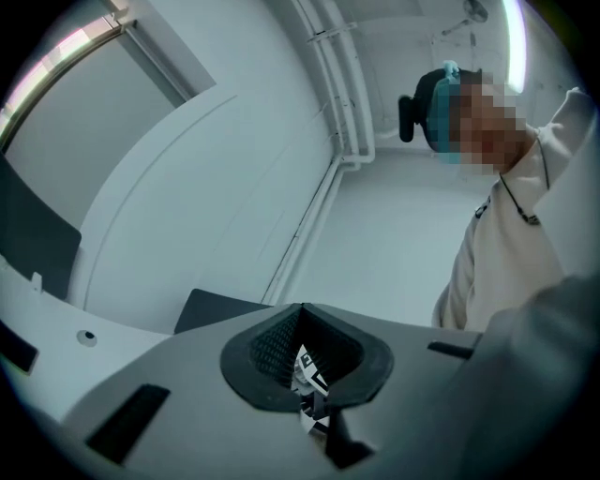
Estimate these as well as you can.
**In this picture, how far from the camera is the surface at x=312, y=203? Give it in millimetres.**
1386 millimetres

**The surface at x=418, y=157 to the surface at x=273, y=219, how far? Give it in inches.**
89.1 inches

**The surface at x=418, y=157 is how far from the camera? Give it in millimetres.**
1566 millimetres

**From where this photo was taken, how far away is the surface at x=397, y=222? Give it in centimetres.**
124.3 centimetres

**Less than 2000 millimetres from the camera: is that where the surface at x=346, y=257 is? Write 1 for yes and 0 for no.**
1

